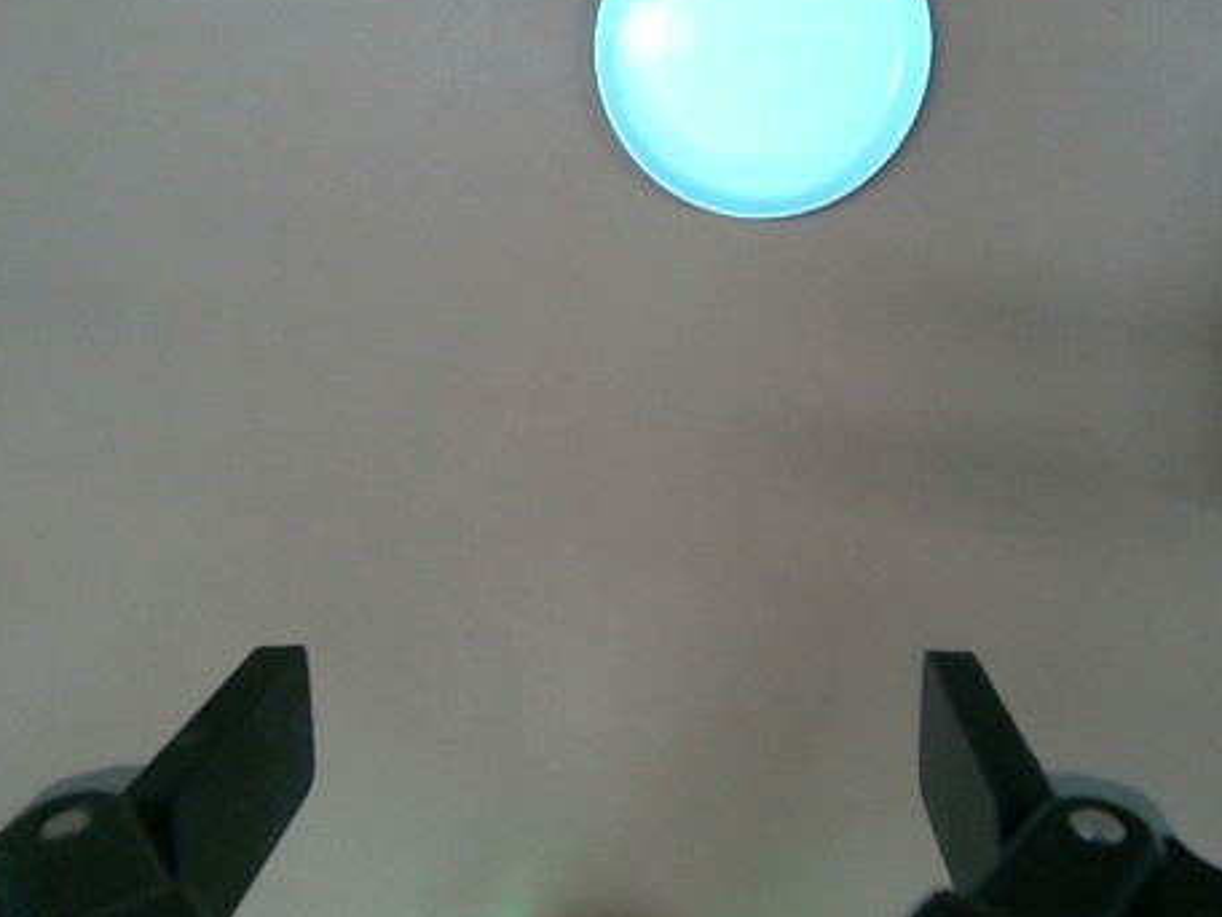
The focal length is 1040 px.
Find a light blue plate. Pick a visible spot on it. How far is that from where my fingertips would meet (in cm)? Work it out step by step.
Where the fingertips would meet: pixel (616, 707), depth: about 16.4 cm
Light blue plate: pixel (765, 41), depth: about 58.5 cm
Ahead = object depth - fingertip depth = 58.5 - 16.4 = 42.1 cm
Right of the fingertips: about 5.7 cm
Down from the fingertips: about -21.6 cm
Distance = sqrt(ahead^2 + right^2 + down^2) = sqrt(42.1^2 + 5.7^2 + (-21.6)^2) = 47.7 cm
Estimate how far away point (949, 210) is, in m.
0.600
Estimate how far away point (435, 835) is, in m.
0.698
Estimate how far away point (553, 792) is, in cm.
68.6
